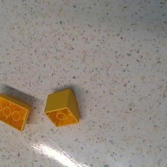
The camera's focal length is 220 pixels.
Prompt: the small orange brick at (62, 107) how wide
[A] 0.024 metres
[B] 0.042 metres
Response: B

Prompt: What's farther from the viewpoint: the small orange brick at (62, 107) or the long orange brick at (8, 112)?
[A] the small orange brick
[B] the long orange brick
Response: B

